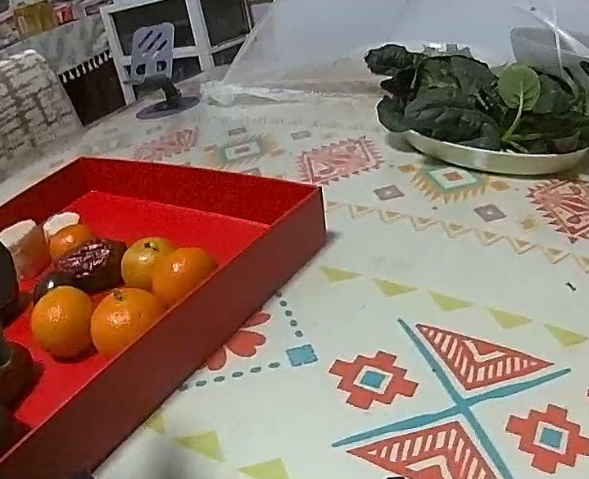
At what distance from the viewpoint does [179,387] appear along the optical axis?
208 millimetres

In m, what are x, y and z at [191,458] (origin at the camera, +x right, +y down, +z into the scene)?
(-0.039, 0.083, 0.175)

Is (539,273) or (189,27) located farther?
(189,27)

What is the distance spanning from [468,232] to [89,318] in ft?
0.717

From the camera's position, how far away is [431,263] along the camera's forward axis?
268mm

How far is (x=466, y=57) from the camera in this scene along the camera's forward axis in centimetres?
38.2

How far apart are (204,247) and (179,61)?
1.404 m

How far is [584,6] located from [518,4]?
0.079 m

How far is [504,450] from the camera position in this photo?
164 mm

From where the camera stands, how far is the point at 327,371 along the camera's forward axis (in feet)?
0.684

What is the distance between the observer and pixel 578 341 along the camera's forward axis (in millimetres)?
207

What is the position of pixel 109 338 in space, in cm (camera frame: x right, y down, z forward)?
(-8.1, 4.2, 20.7)

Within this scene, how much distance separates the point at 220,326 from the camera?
0.225m

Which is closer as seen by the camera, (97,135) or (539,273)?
(539,273)

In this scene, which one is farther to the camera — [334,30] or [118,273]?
[334,30]

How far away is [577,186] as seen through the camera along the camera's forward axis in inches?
13.29

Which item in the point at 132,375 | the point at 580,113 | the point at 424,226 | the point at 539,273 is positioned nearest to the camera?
the point at 132,375

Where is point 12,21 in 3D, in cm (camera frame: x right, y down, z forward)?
(-86.1, -76.1, 134.3)

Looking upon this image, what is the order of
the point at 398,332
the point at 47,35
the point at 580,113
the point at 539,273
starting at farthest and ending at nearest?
the point at 47,35 → the point at 580,113 → the point at 539,273 → the point at 398,332

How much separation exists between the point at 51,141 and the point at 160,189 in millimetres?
540

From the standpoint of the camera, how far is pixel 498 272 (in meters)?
0.256

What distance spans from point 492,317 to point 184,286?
0.147m

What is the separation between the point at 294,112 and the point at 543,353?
0.384m
